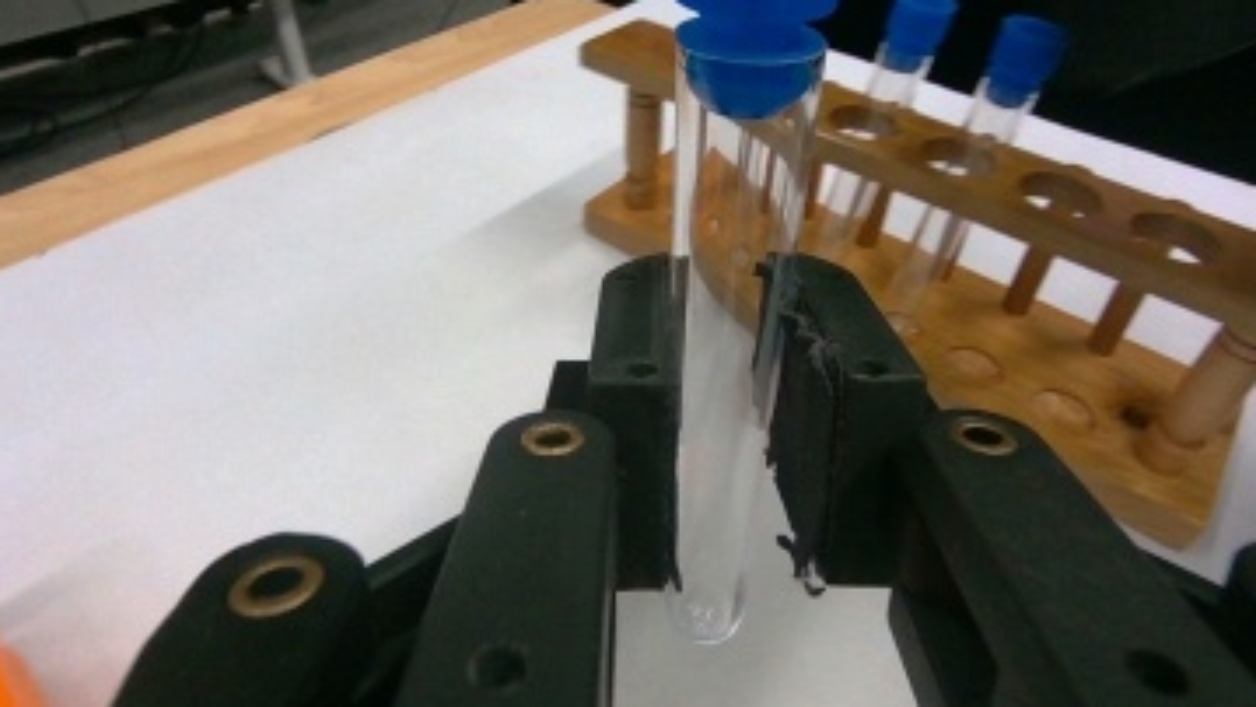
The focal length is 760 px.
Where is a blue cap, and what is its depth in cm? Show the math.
Position in the image: (1030, 43)
Endpoints: (991, 52), (1051, 72)
Apparent size = √((1051 - 991)² + (72 - 52)²) = 63 px
Physical size ≈ 1.6 cm
Depth = focal length × physical size / apparent size = 760 × 1.6 / 63 = 19.3 cm
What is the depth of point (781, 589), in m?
0.211
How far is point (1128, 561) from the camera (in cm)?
5.5
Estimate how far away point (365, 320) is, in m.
0.286
